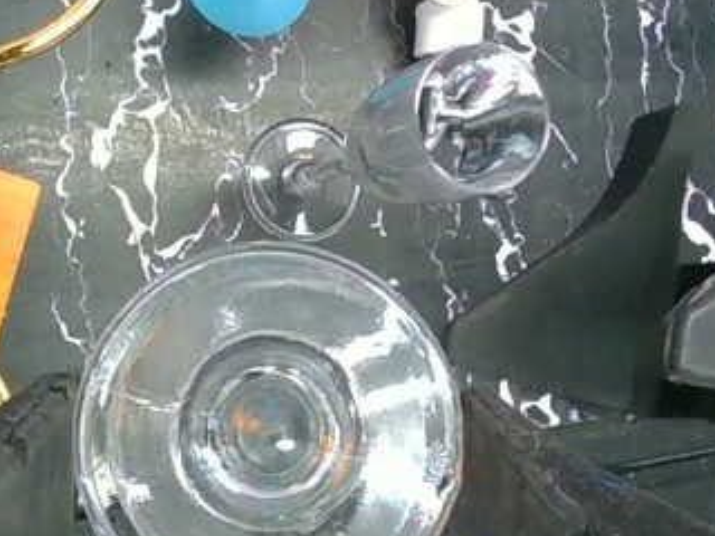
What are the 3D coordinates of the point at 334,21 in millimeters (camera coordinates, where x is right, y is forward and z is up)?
(-14, 548, 139)

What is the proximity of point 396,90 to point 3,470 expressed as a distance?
0.888 feet

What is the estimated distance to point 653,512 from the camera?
0.095 meters

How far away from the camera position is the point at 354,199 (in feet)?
1.798

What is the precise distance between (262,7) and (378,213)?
13.1cm

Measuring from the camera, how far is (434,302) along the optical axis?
1.855 feet

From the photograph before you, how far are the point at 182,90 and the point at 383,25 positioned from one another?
12.4cm

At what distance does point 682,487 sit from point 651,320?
1.201 feet

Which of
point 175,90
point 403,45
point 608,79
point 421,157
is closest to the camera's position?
point 421,157

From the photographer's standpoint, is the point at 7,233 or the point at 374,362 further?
the point at 7,233

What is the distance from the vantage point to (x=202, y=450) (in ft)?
0.453

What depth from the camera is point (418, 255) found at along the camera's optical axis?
1.847 ft

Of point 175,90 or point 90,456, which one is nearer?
point 90,456

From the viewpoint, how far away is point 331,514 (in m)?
0.139

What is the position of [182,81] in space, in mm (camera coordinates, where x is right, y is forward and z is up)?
(-95, 516, 100)

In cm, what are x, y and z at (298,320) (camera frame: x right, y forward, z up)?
(-0.9, 14.0, -0.8)

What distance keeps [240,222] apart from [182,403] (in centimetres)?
39.2

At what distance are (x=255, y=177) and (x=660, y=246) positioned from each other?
0.889ft

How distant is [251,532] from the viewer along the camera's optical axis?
0.137m

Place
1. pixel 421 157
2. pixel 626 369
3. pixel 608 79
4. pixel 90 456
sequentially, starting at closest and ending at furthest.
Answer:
pixel 90 456
pixel 626 369
pixel 421 157
pixel 608 79

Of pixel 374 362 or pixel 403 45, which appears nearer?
pixel 374 362

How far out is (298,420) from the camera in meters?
0.140

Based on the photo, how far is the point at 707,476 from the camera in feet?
2.080
